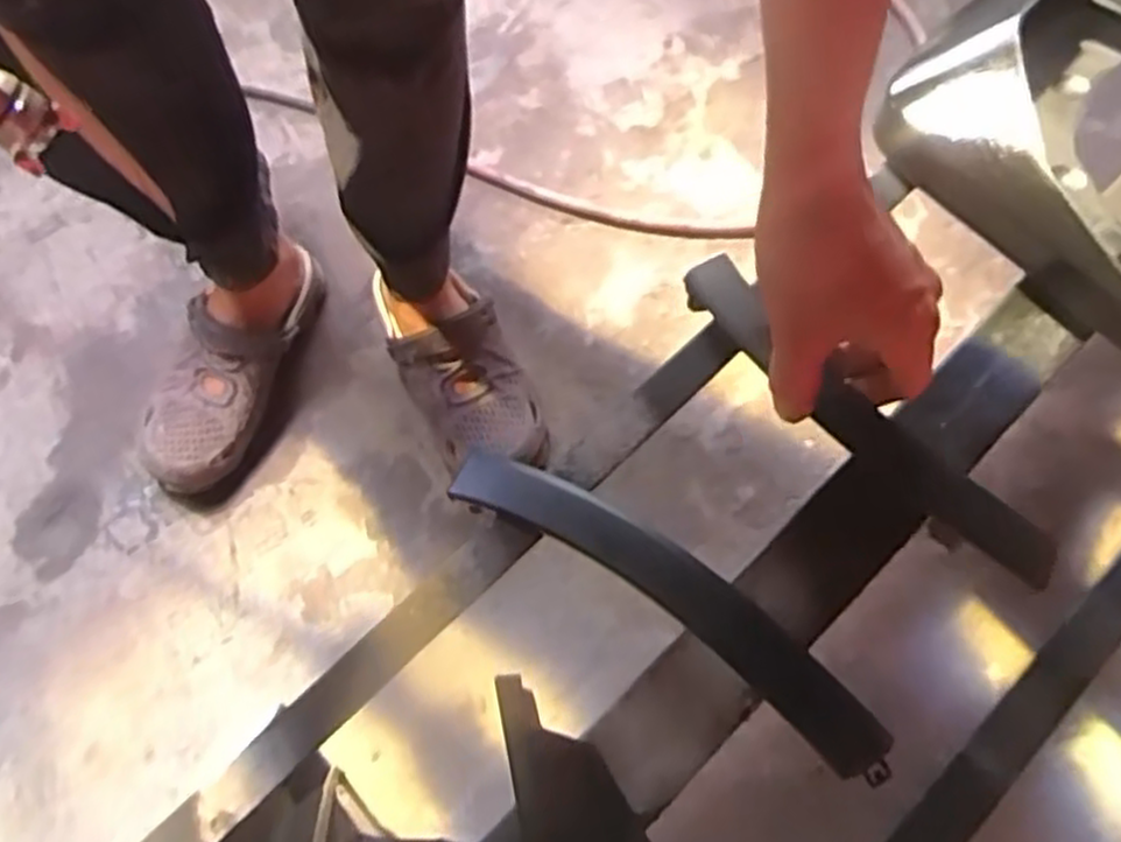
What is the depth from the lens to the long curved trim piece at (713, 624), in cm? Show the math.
Edge pixels: (472, 453), (887, 752)
Physical size across the line of sight ≈ 25.0 cm
Size in the image = √((887 - 472)² + (752 - 453)²) = 511 px
Focal length ≈ 870 px
Distance = focal length · physical size / size in the image = 870 · 25.0 / 511 = 42.6 cm
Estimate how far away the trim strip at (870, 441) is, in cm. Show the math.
Edge pixels: (689, 269), (1049, 580)
Physical size across the line of sight ≈ 25.8 cm
Size in the image = √((1049 - 689)² + (580 - 269)²) = 476 px
Distance = focal length · physical size / size in the image = 870 · 25.8 / 476 = 47.2 cm
